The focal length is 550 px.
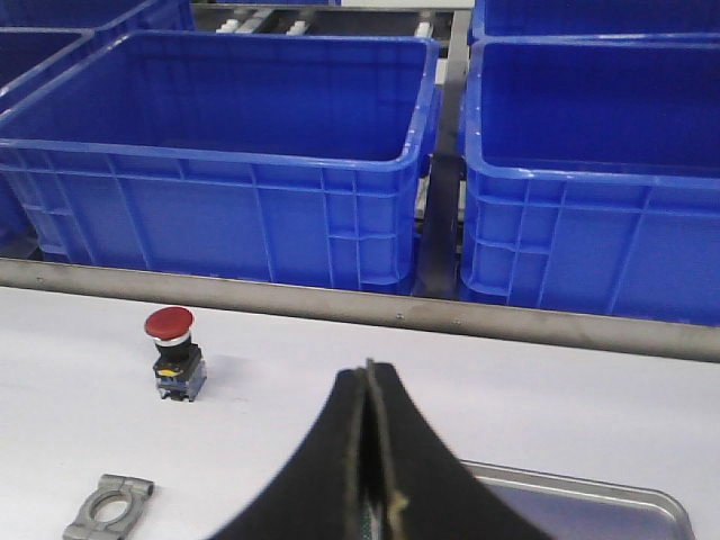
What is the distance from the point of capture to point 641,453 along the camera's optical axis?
427 mm

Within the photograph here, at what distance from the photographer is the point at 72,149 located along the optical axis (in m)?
0.508

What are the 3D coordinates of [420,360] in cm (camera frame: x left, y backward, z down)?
(-6.0, -52.0, 9.7)

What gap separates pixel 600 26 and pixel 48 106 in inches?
32.75

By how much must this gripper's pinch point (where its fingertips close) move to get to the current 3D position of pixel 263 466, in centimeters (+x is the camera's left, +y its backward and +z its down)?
(7.3, -30.5, 12.6)

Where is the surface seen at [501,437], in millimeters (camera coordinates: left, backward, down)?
(-115, -442, 143)

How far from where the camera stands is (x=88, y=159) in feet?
1.701

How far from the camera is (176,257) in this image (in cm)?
58.7

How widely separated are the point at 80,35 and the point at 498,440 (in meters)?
0.742

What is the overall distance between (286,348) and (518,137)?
43.7cm

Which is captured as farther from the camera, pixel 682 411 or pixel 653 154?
pixel 653 154

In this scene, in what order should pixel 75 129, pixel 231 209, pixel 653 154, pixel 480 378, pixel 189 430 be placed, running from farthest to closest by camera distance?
1. pixel 653 154
2. pixel 75 129
3. pixel 231 209
4. pixel 480 378
5. pixel 189 430

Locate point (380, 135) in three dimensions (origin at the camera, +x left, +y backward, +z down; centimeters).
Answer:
(-3.4, -77.8, -17.1)

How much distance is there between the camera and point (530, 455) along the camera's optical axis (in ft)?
1.402

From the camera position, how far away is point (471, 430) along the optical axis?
1.470 ft

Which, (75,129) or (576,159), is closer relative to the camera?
(75,129)

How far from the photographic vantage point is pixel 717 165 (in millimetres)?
721

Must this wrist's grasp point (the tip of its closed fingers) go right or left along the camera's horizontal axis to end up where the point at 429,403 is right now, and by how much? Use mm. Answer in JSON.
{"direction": "right", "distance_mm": 59}

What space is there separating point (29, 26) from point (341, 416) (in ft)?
4.193

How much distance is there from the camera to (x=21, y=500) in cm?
39.9

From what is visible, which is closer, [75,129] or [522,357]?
[522,357]

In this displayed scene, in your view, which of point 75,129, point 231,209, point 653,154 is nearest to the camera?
point 231,209

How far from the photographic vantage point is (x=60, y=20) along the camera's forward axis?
107.3cm

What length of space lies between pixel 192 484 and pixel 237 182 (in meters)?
0.253

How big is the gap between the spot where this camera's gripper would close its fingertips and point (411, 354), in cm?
41.9

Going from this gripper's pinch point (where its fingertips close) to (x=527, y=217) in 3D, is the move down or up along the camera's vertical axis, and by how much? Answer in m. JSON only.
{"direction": "up", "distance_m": 0.066}

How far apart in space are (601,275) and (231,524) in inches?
19.52
